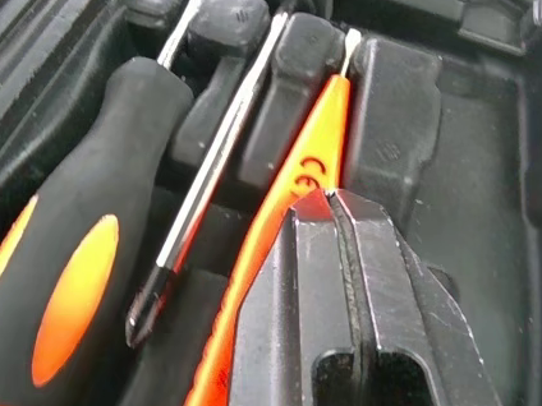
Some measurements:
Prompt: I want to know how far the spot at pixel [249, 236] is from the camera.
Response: around 10.3 centimeters

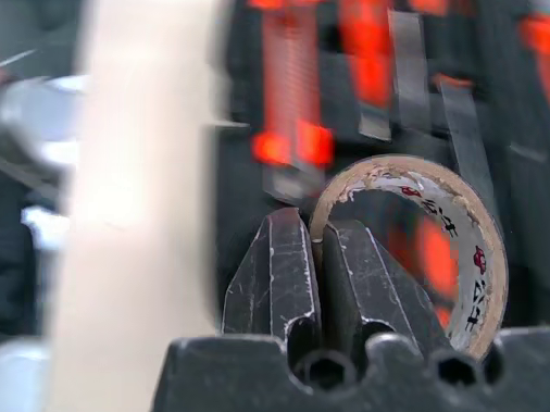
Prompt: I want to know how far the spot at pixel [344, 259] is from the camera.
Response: around 7.4 centimeters

